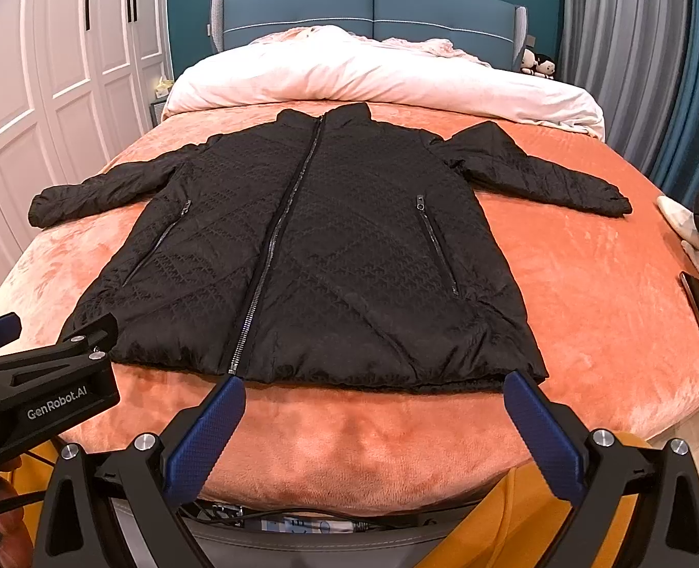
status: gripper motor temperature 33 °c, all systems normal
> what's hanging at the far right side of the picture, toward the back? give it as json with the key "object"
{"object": "curtains"}
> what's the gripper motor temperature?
the gripper motor is at 33 °c.
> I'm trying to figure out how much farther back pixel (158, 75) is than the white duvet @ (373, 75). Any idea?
66.8 cm
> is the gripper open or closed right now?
the gripper is open, with its two jaws spread wide apart.
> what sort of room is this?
a bedroom
